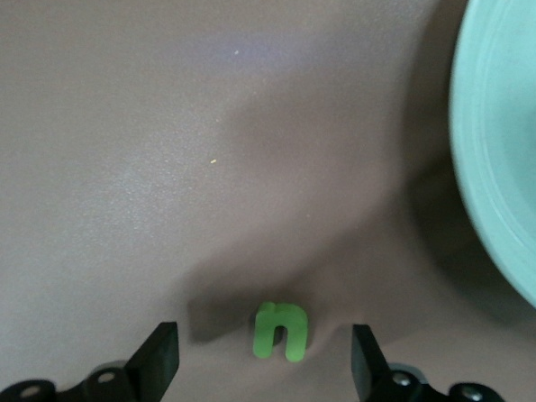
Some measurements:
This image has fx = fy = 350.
From the end effector fingertips to the green plate at pixel (513,172) it is 0.126 metres.
